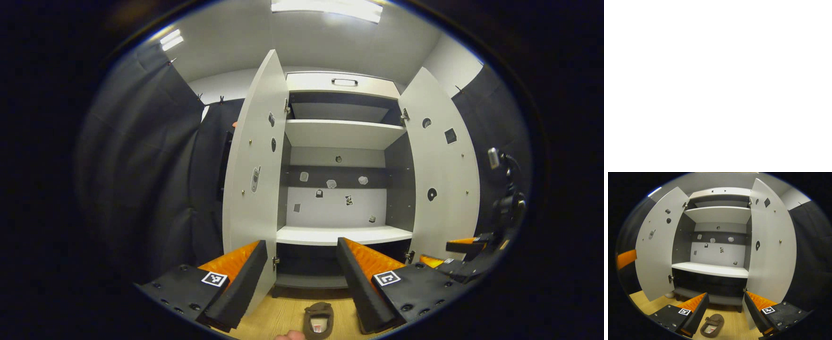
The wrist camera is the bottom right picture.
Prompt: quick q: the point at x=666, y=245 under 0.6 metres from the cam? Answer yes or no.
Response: yes

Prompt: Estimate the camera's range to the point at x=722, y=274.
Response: 36.9 centimetres

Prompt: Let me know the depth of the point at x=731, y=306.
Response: 41.0 centimetres

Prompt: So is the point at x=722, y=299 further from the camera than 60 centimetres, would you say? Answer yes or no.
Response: no

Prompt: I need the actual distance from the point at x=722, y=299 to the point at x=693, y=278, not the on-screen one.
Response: 38.7 centimetres

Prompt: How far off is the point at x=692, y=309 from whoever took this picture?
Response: 7.6 centimetres

